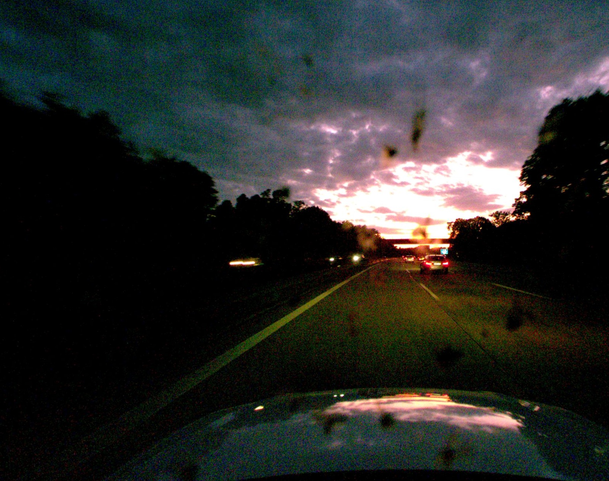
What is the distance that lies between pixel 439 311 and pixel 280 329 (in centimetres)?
407

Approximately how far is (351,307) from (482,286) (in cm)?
808

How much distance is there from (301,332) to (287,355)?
1.59 m

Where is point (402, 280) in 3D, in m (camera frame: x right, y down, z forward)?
(5.29, 2.19, 19.20)

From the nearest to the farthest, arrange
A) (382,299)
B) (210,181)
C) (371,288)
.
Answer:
(382,299) → (371,288) → (210,181)

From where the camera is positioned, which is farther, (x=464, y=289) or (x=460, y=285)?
(x=460, y=285)

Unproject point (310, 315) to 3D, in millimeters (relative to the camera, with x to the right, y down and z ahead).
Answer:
(153, 1833, 9097)

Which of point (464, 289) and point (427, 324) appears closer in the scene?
point (427, 324)

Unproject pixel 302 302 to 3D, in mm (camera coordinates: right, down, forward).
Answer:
(-57, 1915, 11467)

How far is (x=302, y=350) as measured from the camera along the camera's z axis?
566cm

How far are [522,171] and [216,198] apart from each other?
56.0 metres

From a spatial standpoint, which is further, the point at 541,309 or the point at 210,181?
the point at 210,181

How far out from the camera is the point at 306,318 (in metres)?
8.58

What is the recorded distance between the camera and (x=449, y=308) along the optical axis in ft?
30.0

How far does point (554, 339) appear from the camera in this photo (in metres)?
5.36

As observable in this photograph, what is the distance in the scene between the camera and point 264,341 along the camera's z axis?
21.1 feet

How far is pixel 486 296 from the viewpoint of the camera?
11.3m

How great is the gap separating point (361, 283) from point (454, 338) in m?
12.1

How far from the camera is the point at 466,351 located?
5.03 meters

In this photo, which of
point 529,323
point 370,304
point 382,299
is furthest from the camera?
point 382,299

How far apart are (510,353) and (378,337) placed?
2.26 metres

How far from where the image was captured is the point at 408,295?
12.3m

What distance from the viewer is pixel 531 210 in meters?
62.3
